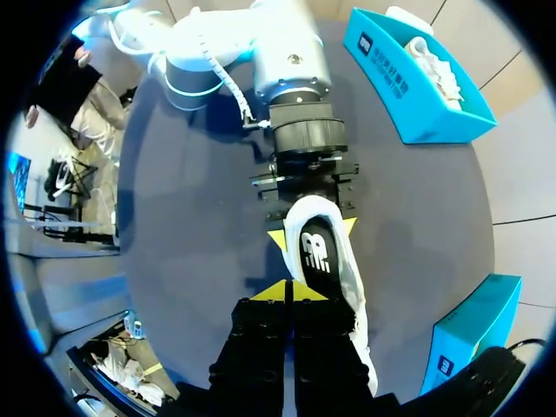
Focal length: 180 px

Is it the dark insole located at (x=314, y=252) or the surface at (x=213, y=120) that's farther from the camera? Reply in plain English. The surface at (x=213, y=120) is farther.
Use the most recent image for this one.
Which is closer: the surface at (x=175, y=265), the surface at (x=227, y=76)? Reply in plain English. That would be the surface at (x=227, y=76).
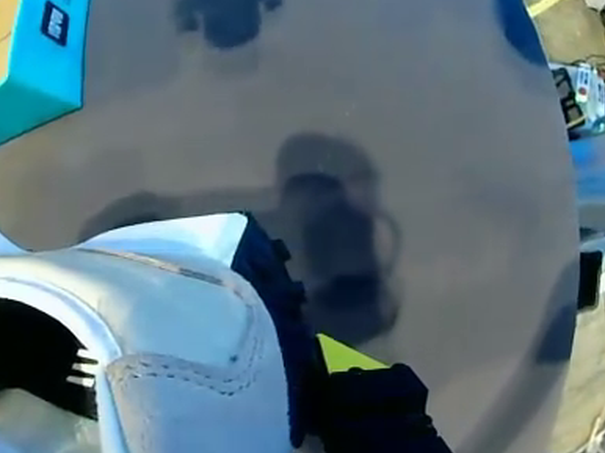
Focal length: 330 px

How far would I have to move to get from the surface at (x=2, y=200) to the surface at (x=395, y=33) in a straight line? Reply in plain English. Around 60.8cm.
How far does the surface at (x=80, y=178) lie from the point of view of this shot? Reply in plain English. Its depth is about 35.2cm.
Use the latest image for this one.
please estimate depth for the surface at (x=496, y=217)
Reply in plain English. I'd say 34.7cm.
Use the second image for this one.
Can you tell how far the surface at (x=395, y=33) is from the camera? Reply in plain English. It's 33.6cm away.
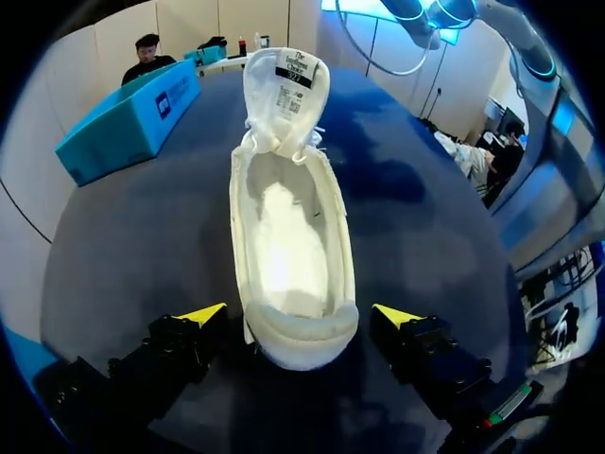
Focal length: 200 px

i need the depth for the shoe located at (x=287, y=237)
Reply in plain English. About 21.1cm from the camera.
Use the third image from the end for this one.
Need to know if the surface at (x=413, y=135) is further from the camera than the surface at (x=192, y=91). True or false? True.
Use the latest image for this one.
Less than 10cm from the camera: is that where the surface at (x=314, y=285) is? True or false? False.
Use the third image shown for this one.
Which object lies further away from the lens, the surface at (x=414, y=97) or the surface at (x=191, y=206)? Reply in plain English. The surface at (x=414, y=97) is deeper.
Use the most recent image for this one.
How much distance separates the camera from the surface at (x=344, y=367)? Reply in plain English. 15.2cm, roughly.
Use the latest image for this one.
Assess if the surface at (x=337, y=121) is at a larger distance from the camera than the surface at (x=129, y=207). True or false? True.
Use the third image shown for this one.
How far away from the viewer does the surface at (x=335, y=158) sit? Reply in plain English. Roughly 29.6cm.
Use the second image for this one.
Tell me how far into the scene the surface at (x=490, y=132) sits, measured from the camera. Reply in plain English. Roughly 34.1cm from the viewpoint.
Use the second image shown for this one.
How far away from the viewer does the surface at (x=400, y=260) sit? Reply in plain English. 35.2cm from the camera.
